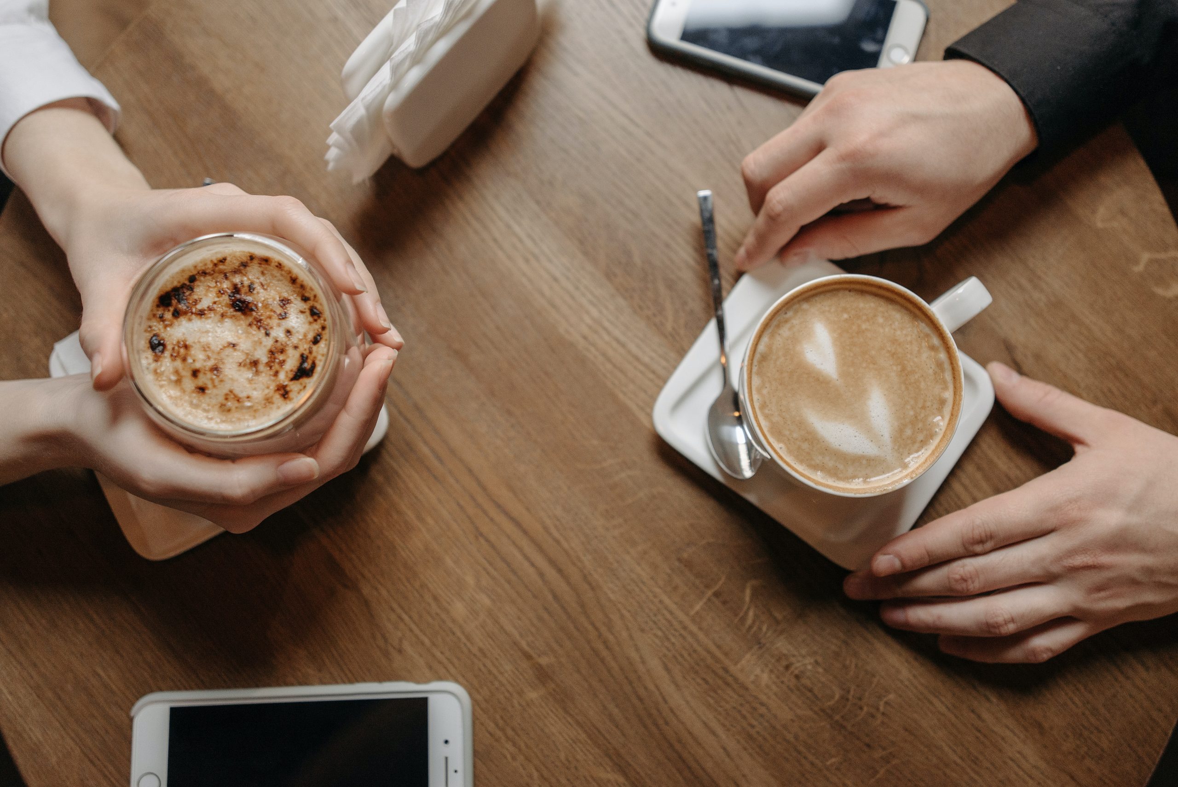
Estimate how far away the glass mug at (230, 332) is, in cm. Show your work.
Endpoints: (125, 344), (366, 344)
True size ≈ 9.0 cm
Size in the image = 366 − 125 = 241 px
Focal length ≈ 1110 px
Distance = focal length × true size ÷ size in the image = 1110 × 9.0 ÷ 241 = 41.5 cm
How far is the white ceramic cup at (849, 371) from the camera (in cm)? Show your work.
Endpoints: (740, 384), (960, 384)
True size ≈ 9.0 cm
Size in the image = 960 − 740 = 220 px
Distance = focal length × true size ÷ size in the image = 1110 × 9.0 ÷ 220 = 45.4 cm
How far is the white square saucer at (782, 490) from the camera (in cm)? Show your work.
Endpoints: (972, 276), (792, 532)
True size ≈ 13.8 cm
Size in the image = √((972 − 792)² + (532 − 276)²) = 313 px
Distance = focal length × true size ÷ size in the image = 1110 × 13.8 ÷ 313 = 48.9 cm
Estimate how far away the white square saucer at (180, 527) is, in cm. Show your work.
Endpoints: (49, 359), (381, 440)
True size ≈ 14.7 cm
Size in the image = √((381 − 49)² + (440 − 359)²) = 342 px
Distance = focal length × true size ÷ size in the image = 1110 × 14.7 ÷ 342 = 47.7 cm
